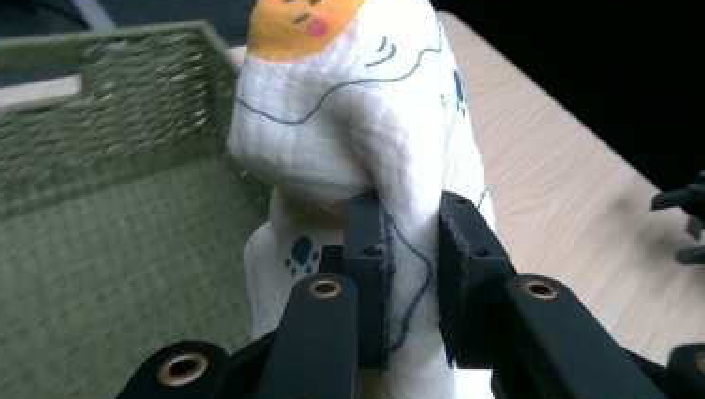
Query: How far is the spot at x=475, y=107 beyond the spot at x=57, y=347 as seen from the camera?
Result: 30.3 centimeters
Query: what depth is the white printed cloth @ x=359, y=150 at
Result: 10.2 centimeters
Query: Straight-line distance, the spot at x=216, y=238 to the white printed cloth @ x=359, y=150?
Result: 26.0 centimeters
Query: What is the distance between the spot at x=475, y=107 and the spot at x=77, y=122, measured point to point?
Result: 45.9 centimeters
Query: The spot at x=77, y=122: less than 16 centimeters from camera? Write 1 for yes and 0 for no.
Result: 0
Query: Which has the larger depth value, the spot at x=345, y=139 or the spot at x=107, y=351?
Result: the spot at x=107, y=351
Query: i need the depth for the spot at x=544, y=109
Result: 61.4 centimeters
